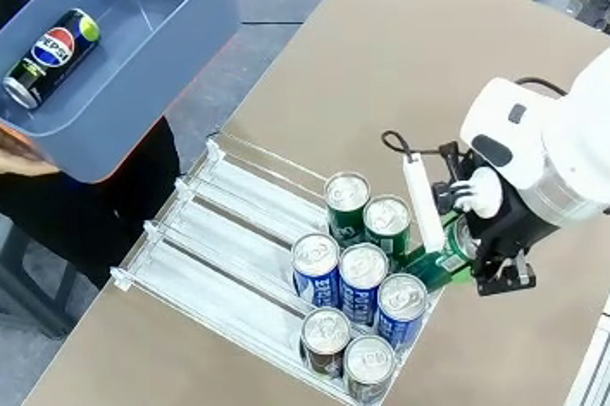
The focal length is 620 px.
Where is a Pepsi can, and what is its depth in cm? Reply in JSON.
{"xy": [316, 253], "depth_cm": 65.0}
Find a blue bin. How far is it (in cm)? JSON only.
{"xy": [93, 119], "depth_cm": 54.2}
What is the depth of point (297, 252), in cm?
65.4
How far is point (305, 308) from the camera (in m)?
0.769
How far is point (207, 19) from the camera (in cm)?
59.6
